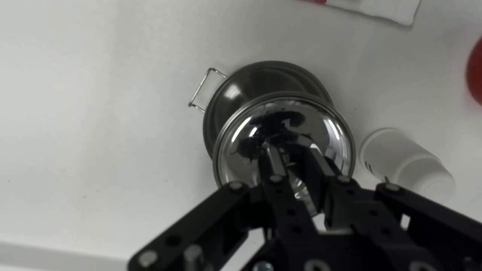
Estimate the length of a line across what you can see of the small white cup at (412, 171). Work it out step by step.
True span ~ 7.9 cm
Endpoints: (366, 137), (450, 199)
Span in the image = sqrt((450 - 366)**2 + (199 - 137)**2) = 104 px
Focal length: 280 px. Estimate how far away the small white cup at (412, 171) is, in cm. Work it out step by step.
Depth = focal length * true span / span in the image = 280 * 7.9 / 104 = 21.3 cm
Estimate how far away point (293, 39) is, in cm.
22.0
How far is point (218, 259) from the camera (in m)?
0.102
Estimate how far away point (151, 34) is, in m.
0.215
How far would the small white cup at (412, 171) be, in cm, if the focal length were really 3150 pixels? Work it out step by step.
Depth = focal length * true span / span in the image = 3150 * 7.9 / 104 = 239.3 cm
